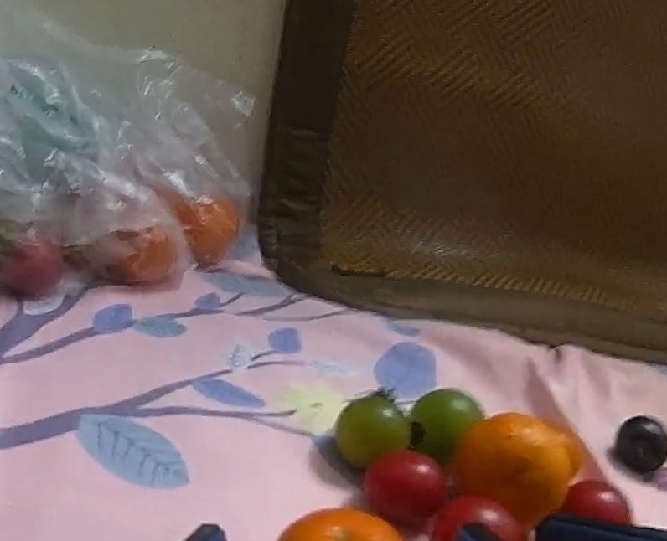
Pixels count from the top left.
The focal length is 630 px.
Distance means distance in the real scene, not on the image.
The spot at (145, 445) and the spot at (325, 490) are six centimetres apart.
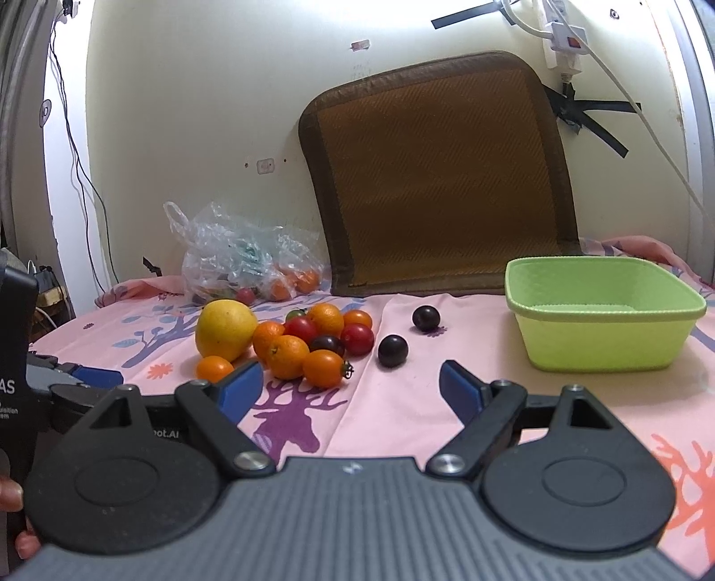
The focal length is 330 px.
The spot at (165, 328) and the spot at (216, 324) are twenty-one centimetres apart.
